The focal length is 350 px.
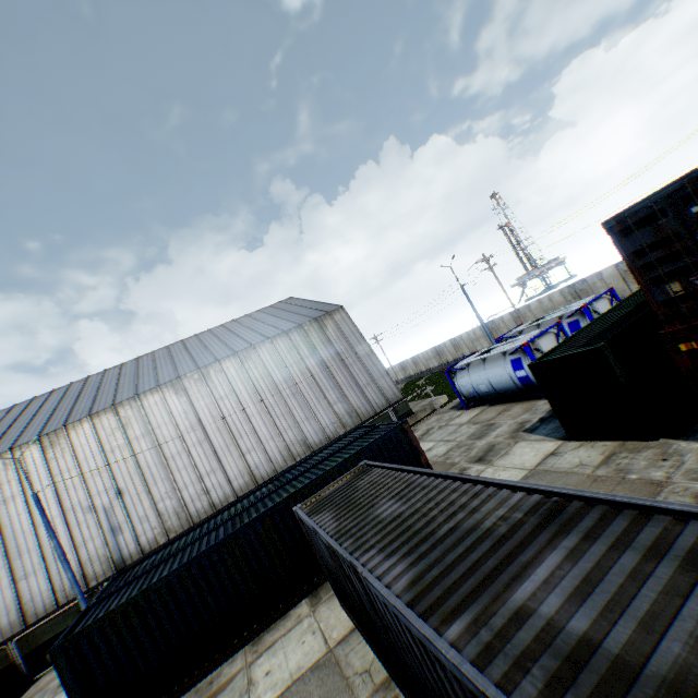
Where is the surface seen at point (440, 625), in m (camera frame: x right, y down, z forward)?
(0.94, 2.84, 3.59)

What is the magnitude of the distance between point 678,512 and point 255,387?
25.2 m

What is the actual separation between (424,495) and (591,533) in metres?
3.29

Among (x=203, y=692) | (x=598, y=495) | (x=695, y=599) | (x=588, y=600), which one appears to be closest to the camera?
(x=695, y=599)

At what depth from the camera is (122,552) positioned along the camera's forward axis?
66.9 feet

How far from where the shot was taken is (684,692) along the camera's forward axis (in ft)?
7.08

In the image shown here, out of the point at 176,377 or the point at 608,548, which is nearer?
the point at 608,548

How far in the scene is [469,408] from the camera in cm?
2259

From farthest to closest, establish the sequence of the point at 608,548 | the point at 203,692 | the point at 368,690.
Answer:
the point at 203,692 > the point at 368,690 > the point at 608,548

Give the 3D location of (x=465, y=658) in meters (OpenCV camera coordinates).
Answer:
(0.98, 2.62, 2.96)

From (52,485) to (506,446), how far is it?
2556cm

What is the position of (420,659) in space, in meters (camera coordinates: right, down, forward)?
(0.85, 3.68, 4.14)

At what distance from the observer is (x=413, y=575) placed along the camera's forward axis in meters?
4.55

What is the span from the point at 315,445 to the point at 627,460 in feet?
63.0

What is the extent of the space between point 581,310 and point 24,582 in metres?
34.1

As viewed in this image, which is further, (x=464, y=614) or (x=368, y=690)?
(x=368, y=690)

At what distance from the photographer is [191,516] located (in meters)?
21.9

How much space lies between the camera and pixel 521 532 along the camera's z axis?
4266 millimetres

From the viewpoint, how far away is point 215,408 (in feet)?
82.3

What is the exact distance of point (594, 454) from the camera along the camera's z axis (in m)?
10.6

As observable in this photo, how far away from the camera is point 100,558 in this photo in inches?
790

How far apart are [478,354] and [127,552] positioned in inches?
950
